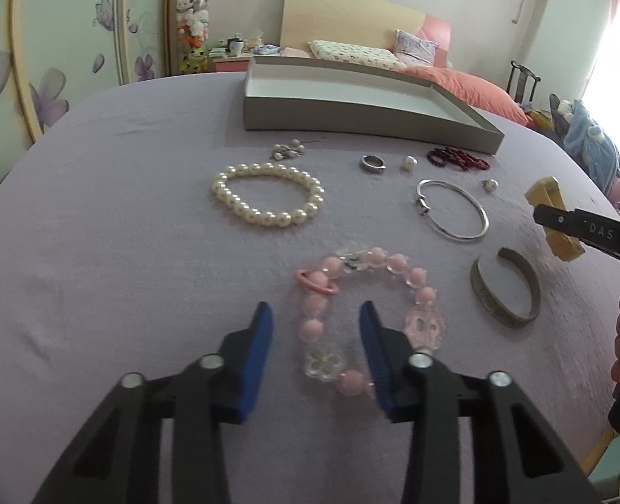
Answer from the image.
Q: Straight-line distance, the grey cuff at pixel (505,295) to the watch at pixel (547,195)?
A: 121 millimeters
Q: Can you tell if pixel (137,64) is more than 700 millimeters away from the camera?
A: Yes
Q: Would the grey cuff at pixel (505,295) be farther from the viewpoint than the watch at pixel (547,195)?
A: No
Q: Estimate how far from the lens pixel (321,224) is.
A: 174 millimeters
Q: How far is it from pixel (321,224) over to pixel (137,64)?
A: 1695 millimeters
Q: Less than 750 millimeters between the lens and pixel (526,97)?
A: No
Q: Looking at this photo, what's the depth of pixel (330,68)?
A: 376 millimeters
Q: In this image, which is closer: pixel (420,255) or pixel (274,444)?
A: Pixel (274,444)
